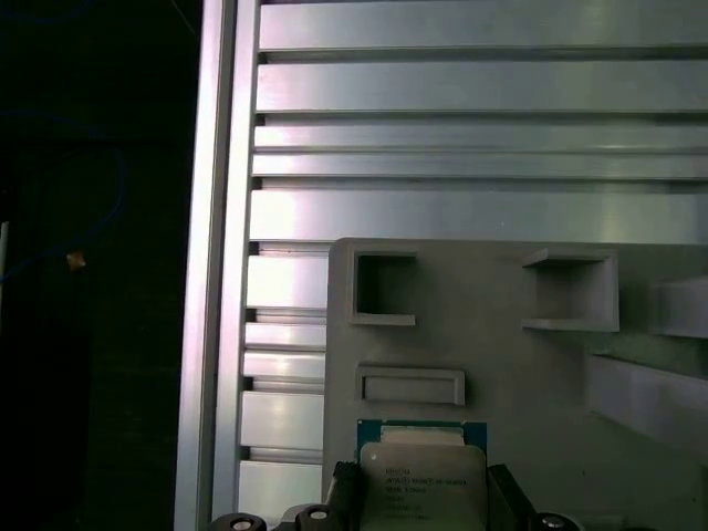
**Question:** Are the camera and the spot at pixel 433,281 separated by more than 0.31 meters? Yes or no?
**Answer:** no

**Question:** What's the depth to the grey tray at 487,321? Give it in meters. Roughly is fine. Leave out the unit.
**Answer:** 0.24

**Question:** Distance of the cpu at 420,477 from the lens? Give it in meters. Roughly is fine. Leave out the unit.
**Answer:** 0.13

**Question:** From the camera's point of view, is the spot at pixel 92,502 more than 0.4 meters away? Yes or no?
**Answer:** yes

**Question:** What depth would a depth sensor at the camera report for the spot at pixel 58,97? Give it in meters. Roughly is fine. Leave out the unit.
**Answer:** 1.17

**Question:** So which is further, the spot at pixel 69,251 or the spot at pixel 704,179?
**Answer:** spot at pixel 69,251

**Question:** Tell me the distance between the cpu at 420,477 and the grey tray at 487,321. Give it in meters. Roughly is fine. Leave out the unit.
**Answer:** 0.13

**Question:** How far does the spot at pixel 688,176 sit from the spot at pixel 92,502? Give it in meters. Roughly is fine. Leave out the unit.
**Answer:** 1.32

